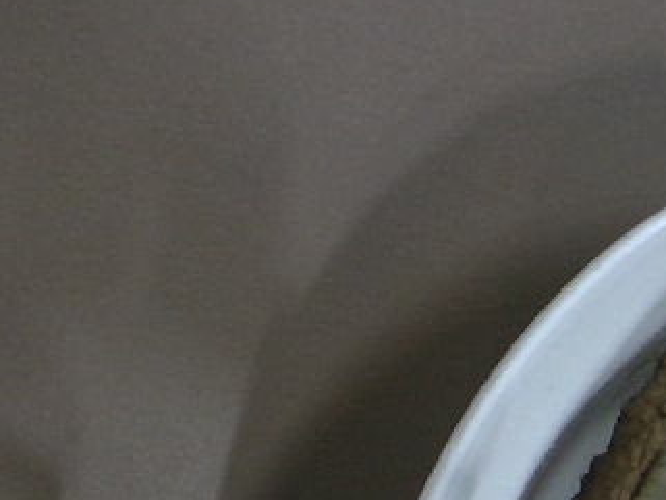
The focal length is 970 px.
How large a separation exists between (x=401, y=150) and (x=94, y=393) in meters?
0.07

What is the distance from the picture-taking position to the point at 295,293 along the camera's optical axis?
0.19m

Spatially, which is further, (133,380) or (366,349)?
(366,349)

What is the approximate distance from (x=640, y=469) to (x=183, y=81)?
0.394 ft

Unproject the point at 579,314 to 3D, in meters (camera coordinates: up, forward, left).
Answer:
(-0.012, 0.176, -0.045)

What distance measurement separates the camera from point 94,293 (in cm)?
17.0

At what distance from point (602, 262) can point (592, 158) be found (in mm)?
46

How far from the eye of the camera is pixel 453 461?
0.17 meters

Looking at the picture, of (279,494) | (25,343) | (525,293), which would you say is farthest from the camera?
(525,293)

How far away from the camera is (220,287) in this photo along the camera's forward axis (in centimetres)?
18.0

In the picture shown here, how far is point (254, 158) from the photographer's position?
0.588 ft

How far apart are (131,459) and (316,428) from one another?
37 millimetres

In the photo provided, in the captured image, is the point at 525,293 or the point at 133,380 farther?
the point at 525,293

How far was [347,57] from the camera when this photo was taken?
18.5 cm

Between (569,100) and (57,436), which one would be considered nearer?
(57,436)

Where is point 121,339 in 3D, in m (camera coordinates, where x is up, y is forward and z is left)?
(-0.016, 0.173, 0.038)

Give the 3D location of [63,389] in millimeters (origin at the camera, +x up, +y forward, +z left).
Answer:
(-24, 170, 47)

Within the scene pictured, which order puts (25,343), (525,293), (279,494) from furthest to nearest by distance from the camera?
(525,293), (279,494), (25,343)

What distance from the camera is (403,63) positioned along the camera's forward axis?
0.19m

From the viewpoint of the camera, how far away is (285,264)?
185mm

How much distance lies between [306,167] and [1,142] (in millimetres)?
56

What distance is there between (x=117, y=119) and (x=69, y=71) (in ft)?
0.04

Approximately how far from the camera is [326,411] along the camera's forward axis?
194mm
